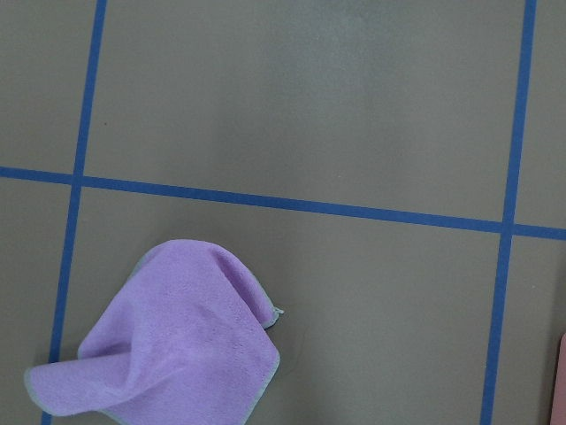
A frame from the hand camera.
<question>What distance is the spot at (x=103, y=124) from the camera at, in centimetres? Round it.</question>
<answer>39</answer>
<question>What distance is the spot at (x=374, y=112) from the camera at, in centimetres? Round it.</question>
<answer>37</answer>
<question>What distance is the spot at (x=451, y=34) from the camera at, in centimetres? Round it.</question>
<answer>37</answer>
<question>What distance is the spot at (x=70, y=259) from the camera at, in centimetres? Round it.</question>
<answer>39</answer>
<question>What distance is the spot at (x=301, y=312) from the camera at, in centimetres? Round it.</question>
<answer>38</answer>
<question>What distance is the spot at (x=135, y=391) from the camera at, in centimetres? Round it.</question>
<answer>34</answer>
